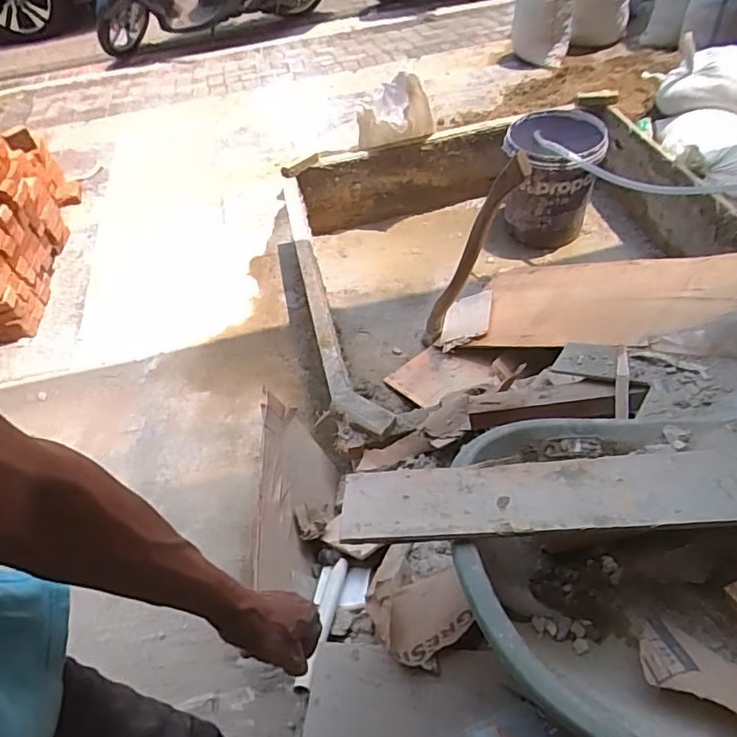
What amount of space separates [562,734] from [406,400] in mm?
1044

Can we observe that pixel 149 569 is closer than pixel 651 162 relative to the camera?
Yes

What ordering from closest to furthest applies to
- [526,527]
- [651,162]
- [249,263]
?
[526,527] < [651,162] < [249,263]

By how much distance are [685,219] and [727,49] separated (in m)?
0.633

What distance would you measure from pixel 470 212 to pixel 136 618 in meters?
1.709

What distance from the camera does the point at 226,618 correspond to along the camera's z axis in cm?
47.0

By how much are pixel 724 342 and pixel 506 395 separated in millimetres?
350

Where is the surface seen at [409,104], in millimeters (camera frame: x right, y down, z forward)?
(131, -848, 1792)

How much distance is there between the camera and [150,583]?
419 millimetres

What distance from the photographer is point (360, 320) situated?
1841 mm

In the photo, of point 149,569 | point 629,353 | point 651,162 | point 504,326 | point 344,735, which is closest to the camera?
point 149,569

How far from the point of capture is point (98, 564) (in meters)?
0.384

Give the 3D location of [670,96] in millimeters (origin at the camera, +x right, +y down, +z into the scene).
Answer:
(1061, -955, 1955)

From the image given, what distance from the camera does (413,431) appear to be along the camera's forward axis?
1.154m

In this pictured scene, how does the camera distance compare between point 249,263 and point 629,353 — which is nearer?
point 629,353

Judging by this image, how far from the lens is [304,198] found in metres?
1.982

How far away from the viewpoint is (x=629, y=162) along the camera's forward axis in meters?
1.841

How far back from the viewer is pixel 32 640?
1.274 feet

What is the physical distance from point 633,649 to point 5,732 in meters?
0.569

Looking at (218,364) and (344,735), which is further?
(218,364)

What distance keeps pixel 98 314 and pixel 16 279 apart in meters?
0.289

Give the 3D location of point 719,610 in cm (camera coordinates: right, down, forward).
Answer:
(36.0, 24.8, 57.1)

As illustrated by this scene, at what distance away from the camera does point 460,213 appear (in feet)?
7.021
